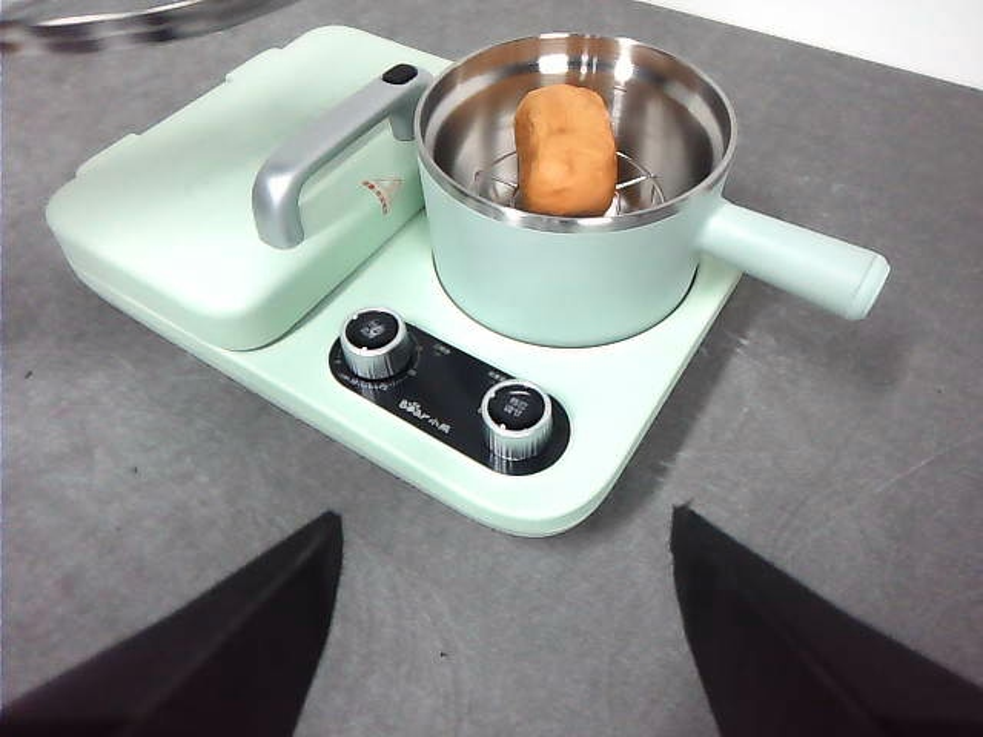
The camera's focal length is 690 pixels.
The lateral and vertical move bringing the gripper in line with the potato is 3.0 cm right and 4.9 cm up.
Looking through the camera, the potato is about 33.4 cm away.
